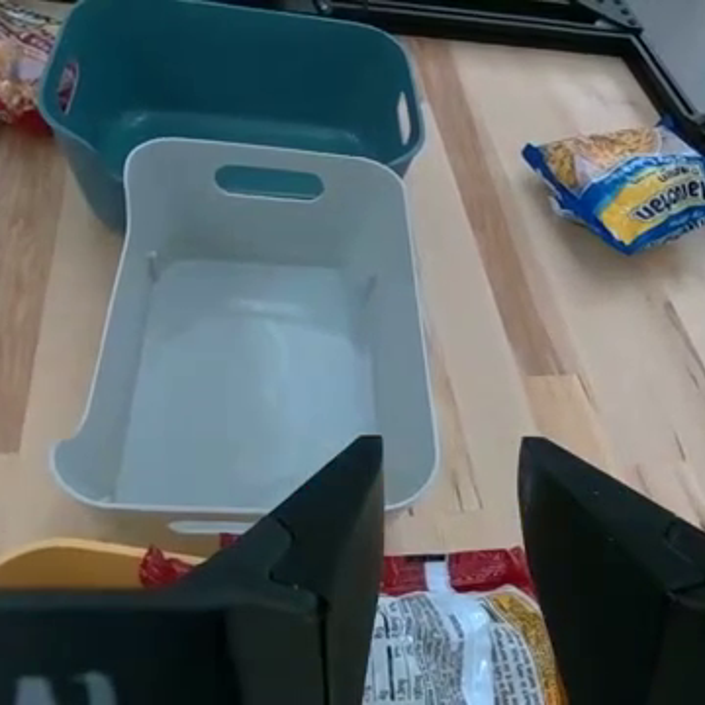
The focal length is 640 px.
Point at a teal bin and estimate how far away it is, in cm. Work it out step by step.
Location: (169, 67)
Edge pixels: (52, 125), (404, 54)
Size in pixels = sqrt((404 - 52)**2 + (125 - 54)**2) = 359 px
Actual size ~ 21.3 cm
Depth = focal length * actual size / size in pixels = 640 * 21.3 / 359 = 38.0 cm
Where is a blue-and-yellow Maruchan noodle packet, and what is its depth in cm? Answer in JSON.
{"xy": [633, 185], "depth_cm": 43.2}
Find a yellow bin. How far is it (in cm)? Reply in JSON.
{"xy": [59, 561], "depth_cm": 19.9}
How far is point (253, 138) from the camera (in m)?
0.44
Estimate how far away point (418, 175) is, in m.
0.47
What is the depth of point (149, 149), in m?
0.31
